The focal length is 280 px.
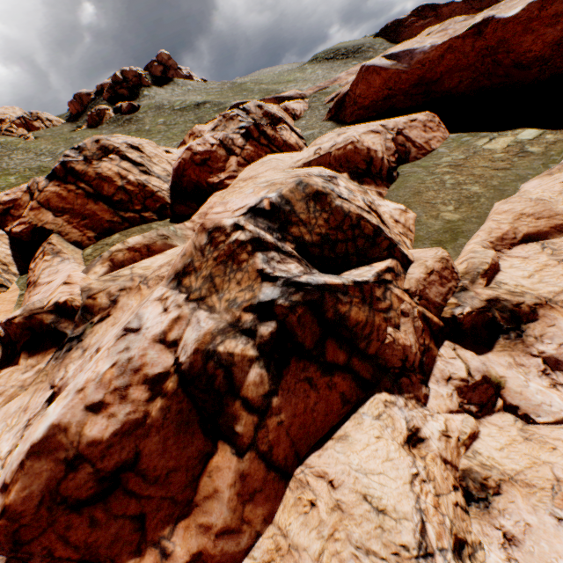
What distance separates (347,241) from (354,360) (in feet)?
14.4

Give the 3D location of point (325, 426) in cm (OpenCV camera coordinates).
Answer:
(121, 401, 779)

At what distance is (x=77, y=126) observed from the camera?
207ft

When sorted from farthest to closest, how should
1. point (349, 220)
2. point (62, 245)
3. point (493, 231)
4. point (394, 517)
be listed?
point (62, 245)
point (493, 231)
point (349, 220)
point (394, 517)

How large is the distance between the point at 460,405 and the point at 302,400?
5313mm

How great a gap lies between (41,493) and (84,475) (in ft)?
2.60

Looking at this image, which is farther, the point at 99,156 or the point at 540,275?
the point at 99,156

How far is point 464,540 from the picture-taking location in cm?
621

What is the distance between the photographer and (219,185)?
2592 cm

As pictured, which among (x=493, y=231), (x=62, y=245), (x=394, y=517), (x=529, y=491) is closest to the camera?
(x=394, y=517)

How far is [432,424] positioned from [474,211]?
14259mm

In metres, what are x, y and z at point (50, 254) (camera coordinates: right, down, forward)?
(-17.98, -2.09, 21.92)

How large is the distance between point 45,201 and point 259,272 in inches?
1047

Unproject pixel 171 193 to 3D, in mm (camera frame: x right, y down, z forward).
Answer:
(-10399, -8245, 26516)

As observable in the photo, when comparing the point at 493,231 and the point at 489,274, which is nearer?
the point at 489,274

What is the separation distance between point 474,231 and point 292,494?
52.8ft

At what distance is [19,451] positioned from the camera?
21.6ft

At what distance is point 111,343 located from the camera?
821cm

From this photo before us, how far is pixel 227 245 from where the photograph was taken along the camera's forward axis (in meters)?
9.24

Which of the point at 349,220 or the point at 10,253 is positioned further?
the point at 10,253

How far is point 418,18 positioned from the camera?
6100cm

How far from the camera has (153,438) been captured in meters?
7.03

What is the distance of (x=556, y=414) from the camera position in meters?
8.00
